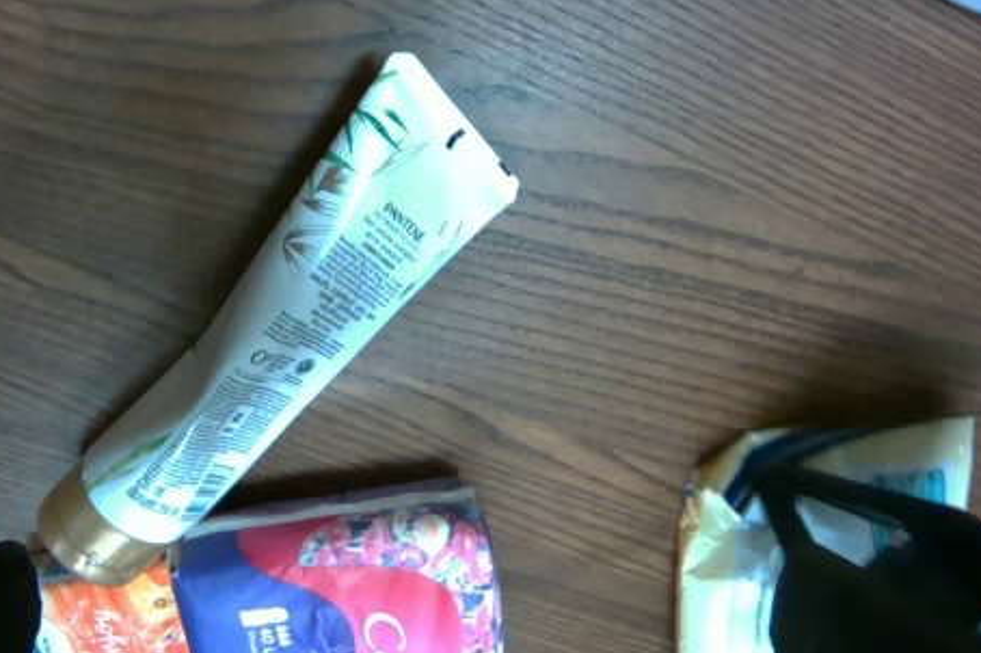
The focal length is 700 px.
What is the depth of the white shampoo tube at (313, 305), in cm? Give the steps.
Physical size ≈ 21.0 cm
Edge pixels: (100, 580), (461, 116)
Size in pixels = sqrt((461 - 100)^2 + (580 - 116)^2) = 588 px
Distance from the camera = focal length * physical size / size in pixels = 700 * 21.0 / 588 = 25.0 cm
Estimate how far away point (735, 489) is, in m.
0.304
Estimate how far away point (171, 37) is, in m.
0.241
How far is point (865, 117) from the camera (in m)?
0.271
